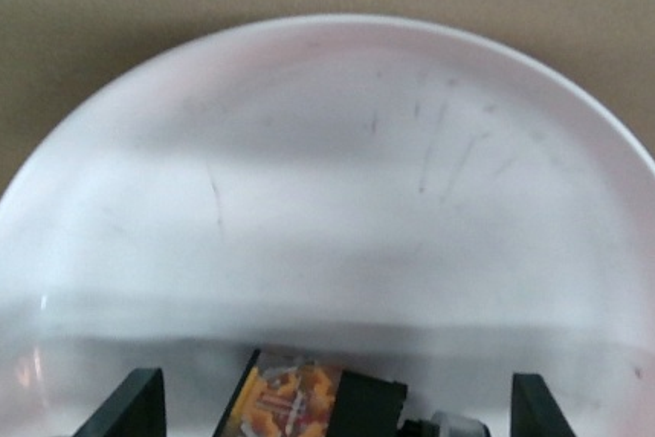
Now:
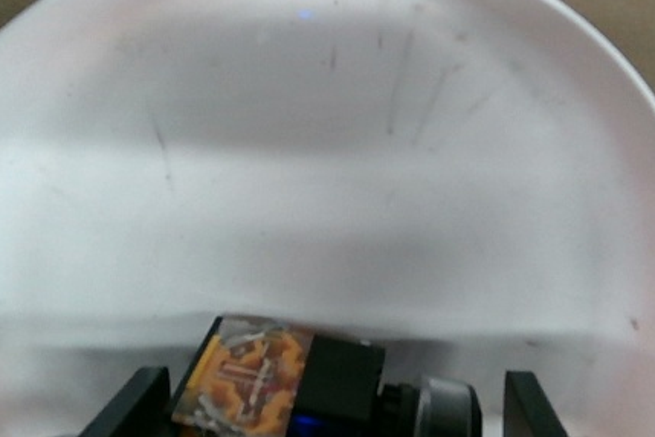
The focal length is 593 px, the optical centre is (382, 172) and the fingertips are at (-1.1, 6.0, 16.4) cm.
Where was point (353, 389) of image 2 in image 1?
[378, 424]
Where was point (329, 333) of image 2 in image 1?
[356, 366]
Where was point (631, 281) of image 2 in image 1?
[635, 300]
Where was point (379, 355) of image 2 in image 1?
[401, 390]
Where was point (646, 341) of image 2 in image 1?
[653, 349]
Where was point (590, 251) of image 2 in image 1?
[597, 277]
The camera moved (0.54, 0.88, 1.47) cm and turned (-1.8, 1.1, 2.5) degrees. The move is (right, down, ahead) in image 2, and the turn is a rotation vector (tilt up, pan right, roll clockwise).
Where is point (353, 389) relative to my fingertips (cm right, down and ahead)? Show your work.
In image 1: (378, 424)
Lens distortion: small
With the camera's turn undone = (378, 424) rotated by (1.8, -1.1, -2.5) degrees = (377, 403)
Parallax in x = 377 - 353 = 24 px
Pixels from centre = 377 - 382 = -5 px
Depth = (focal length * move right - pixels from centre * move ahead) / parallax = (593 * 0.54 - (-5) * 1.47) / 24 = (320.22 - (-7.35)) / 24 = 327.57 / 24 = 13.6 cm
Right of the camera = (x - centre x) * depth / focal length = (353 - 382) * 13.6 / 593 = -0.7 cm
Down from the camera = (y - centre y) * depth / focal length = (389 - 172) * 13.6 / 593 = 5.0 cm
From the fingertips = (right, down, depth) - fingertips = (-0.7, 5.0, 13.6) - (-1.1, 6.0, 16.4) = (0.4, -1.0, -2.8) cm
Would closing now pinch that exact spot? maybe
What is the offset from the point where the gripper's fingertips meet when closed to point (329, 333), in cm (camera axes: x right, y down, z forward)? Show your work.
In image 1: (356, 366)
Lens distortion: small
With the camera's turn undone = (356, 366) rotated by (1.8, -1.1, -2.5) degrees = (353, 347)
Parallax in x = 353 - 329 = 24 px
Pixels from centre = 353 - 382 = -29 px
Depth = (focal length * move right - pixels from centre * move ahead) / parallax = (593 * 0.54 - (-29) * 1.47) / 24 = (320.22 - (-42.63)) / 24 = 362.85 / 24 = 15.1 cm
Right of the camera = (x - centre x) * depth / focal length = (329 - 382) * 15.1 / 593 = -1.3 cm
Down from the camera = (y - centre y) * depth / focal length = (333 - 172) * 15.1 / 593 = 4.1 cm
From the fingertips = (right, down, depth) - fingertips = (-1.3, 4.1, 15.1) - (-1.1, 6.0, 16.4) = (-0.2, -1.9, -1.3) cm
Would closing now pinch that exact spot? no
